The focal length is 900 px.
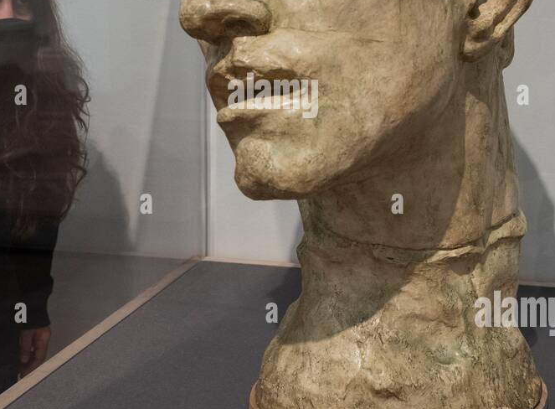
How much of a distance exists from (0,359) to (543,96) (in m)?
2.01

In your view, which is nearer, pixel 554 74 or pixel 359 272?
pixel 359 272

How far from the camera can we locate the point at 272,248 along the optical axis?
3597mm

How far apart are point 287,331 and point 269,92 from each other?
69 centimetres

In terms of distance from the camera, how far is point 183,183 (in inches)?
139

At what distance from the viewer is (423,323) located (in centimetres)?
213

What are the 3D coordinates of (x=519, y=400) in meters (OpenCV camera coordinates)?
(0.58, 0.47, 2.20)

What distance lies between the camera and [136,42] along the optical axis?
3.19 metres

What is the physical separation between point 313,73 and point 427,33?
0.26 metres

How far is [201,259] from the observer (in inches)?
145

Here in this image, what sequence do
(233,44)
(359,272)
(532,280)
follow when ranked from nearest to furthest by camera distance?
(233,44), (359,272), (532,280)

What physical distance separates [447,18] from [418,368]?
0.80 meters

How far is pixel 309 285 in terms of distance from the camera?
2.24m

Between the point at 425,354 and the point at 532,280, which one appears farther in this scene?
the point at 532,280

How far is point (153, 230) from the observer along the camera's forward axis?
3.39 m

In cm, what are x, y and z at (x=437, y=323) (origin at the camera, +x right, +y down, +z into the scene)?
(38, 28, 214)

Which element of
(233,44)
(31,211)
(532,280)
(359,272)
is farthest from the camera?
(532,280)

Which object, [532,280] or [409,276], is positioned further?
[532,280]

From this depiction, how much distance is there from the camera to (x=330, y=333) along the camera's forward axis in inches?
84.3

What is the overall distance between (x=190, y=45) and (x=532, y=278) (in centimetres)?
157

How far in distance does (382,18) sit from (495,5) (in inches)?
13.5

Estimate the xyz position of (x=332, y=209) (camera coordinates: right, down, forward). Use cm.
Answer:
(13, 1, 216)

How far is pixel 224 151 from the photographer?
3519 mm
